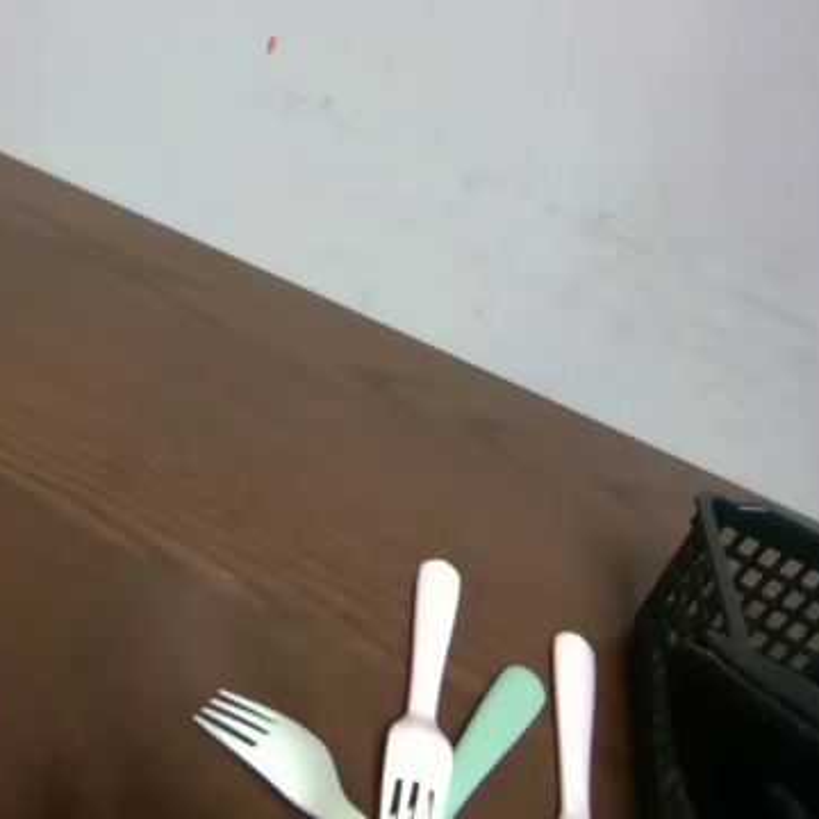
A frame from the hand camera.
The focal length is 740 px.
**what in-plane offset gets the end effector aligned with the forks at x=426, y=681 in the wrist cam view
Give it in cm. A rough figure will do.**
Right by 5 centimetres, down by 18 centimetres.

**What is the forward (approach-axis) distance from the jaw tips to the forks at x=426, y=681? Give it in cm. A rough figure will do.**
Around 17 centimetres.

